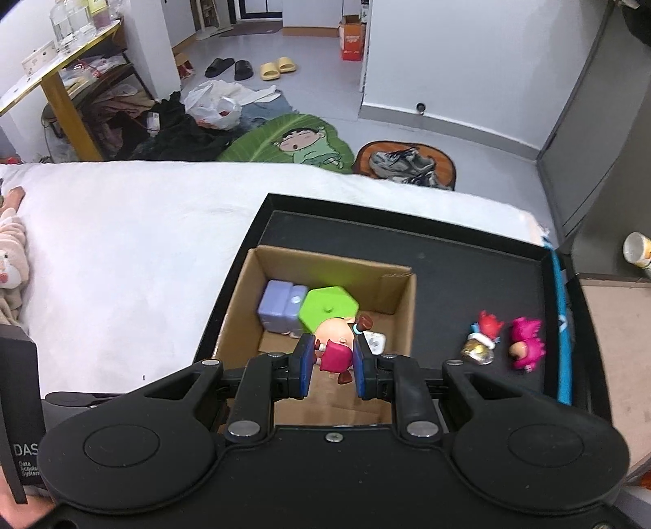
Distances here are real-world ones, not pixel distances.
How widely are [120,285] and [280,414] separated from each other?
12.04 inches

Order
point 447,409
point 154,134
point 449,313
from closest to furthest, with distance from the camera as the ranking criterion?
point 447,409 < point 449,313 < point 154,134

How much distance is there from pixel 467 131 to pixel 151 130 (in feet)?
5.100

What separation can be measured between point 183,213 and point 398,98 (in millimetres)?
1167

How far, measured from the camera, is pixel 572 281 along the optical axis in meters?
0.380

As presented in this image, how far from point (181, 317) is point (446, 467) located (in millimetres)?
378

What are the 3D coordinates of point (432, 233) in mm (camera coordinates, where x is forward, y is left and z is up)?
(399, -136, 50)

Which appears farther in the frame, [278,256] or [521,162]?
[521,162]

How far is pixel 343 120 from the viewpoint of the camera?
1.301m

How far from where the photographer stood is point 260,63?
1622 millimetres

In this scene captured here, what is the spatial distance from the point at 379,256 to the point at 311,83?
58.86 inches

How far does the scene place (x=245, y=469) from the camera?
0.045 meters

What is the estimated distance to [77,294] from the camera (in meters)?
0.359

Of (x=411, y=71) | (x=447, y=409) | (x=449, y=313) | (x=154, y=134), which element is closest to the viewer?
(x=447, y=409)

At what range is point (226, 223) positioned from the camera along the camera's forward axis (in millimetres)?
423

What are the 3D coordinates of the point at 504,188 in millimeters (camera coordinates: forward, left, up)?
(1141, -750, 356)

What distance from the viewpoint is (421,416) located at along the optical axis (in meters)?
0.061

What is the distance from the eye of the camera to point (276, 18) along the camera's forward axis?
213.3cm

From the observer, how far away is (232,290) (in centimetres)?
35.5

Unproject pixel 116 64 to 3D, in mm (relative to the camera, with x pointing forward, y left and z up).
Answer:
(926, 1060, 998)

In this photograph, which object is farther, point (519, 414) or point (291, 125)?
point (291, 125)

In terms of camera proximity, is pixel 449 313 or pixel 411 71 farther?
pixel 411 71

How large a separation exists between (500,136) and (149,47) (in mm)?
1853
